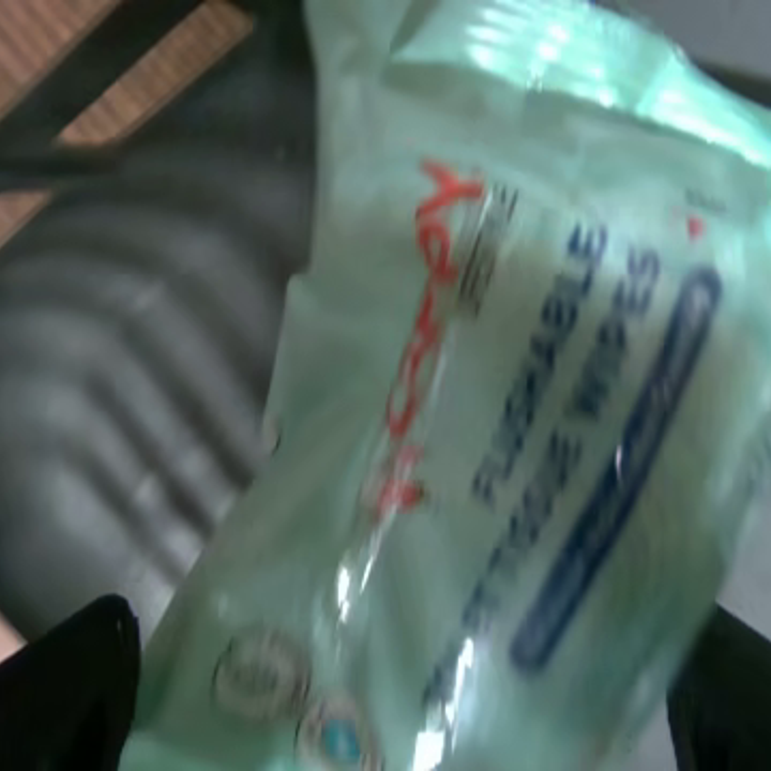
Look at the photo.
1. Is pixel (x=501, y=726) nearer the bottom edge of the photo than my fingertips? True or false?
True
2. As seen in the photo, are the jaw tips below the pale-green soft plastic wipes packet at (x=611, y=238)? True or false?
True
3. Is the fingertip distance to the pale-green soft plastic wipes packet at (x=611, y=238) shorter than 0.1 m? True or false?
True
